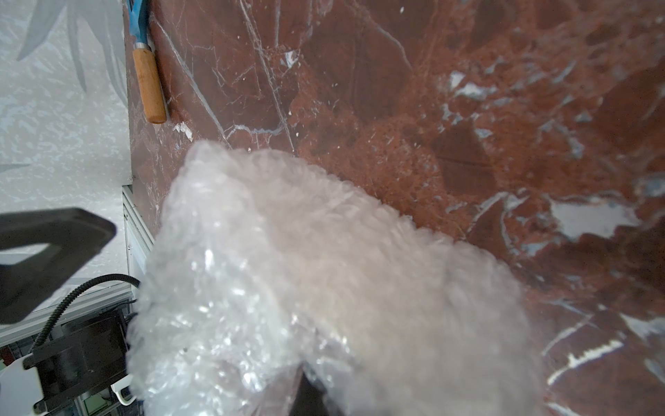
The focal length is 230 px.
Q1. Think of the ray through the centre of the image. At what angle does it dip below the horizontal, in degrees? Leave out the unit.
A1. 52

